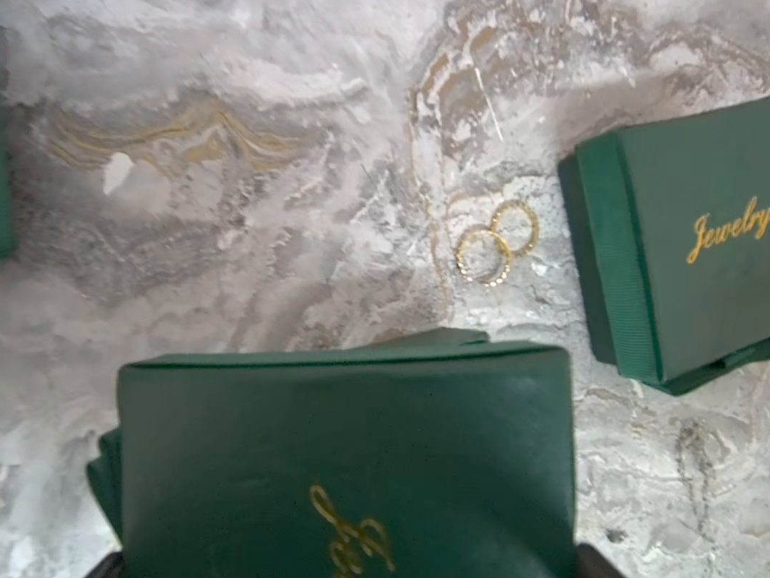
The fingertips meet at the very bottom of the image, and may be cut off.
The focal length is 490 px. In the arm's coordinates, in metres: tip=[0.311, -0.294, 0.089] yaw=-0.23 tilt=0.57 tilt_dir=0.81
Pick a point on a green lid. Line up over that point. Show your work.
Green lid: at (349, 453)
Going straight down, the gripper lands at: (354, 570)
Error right in the image ≈ -0.006 m
Error up in the image ≈ 0.025 m
Image right, in the arm's axes = (cos(yaw), sin(yaw)) = (cos(-0.23), sin(-0.23)) = (0.974, -0.228)
Image up, in the arm's axes = (-sin(yaw), cos(yaw)) = (0.228, 0.974)
Move = error right · image right + error up · image up = -0.006 · (0.974, -0.228) + 0.025 · (0.228, 0.974) = (0.000, 0.026) m
Goal = tip + move = (0.311, -0.294) + (0.000, 0.026) = (0.311, -0.268) m
Distance to move = √(0.000² + 0.026²) = 0.026 m
Lined up to begin with (within 0.02 m)? 0.026 ≥ 0.02, so no
